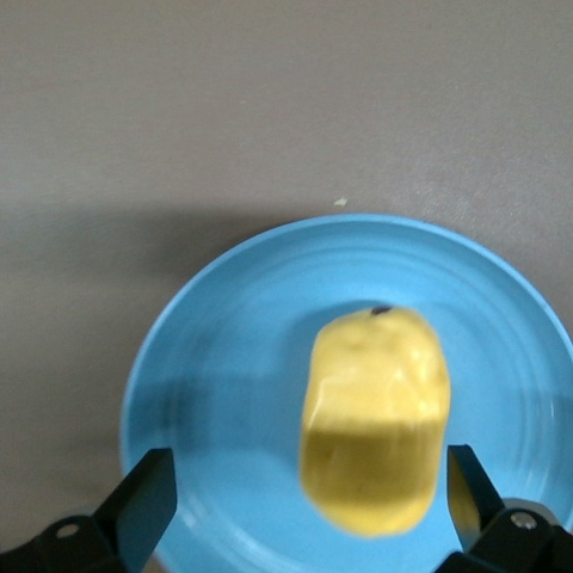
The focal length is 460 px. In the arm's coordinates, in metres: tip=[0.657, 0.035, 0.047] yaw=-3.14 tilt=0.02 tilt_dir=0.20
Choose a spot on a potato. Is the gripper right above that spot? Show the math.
Potato: pixel (375, 419)
Going straight down, the gripper lands at: (313, 446)
Offset right in the picture ≈ 0.023 m
Offset up in the picture ≈ 0.011 m
Picture right, in the arm's axes = (cos(yaw), sin(yaw)) = (cos(-3.14), sin(-3.14)) = (-1.000, -0.002)
Picture up, in the arm's axes = (-sin(yaw), cos(yaw)) = (0.002, -1.000)
Move = offset right · picture right + offset up · picture up = 0.023 · (-1.000, -0.002) + 0.011 · (0.002, -1.000) = (-0.023, -0.011) m
New position = tip + move = (0.657, 0.035) + (-0.023, -0.011) = (0.634, 0.024) m
Length of the move = √((-0.023)² + (-0.011)²) = 0.025 m
Lined up (within 0.02 m)? 0.025 ≥ 0.02, so no
